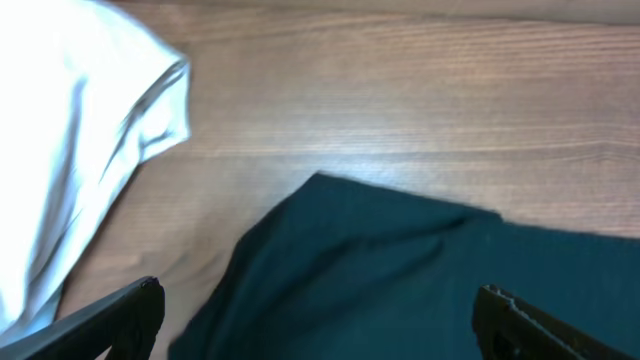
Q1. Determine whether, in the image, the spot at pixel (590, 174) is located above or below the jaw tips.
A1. Above

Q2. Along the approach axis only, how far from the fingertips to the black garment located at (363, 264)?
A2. Around 6.7 inches

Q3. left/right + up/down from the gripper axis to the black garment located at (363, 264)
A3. Right by 1.6 inches, then down by 5.2 inches

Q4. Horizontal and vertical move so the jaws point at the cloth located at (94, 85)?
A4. Left by 6.6 inches, then up by 1.2 inches

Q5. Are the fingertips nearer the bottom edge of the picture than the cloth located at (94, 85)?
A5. Yes

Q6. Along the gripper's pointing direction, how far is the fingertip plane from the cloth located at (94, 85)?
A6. Around 6.8 inches

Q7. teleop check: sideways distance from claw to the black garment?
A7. Right by 1.6 inches

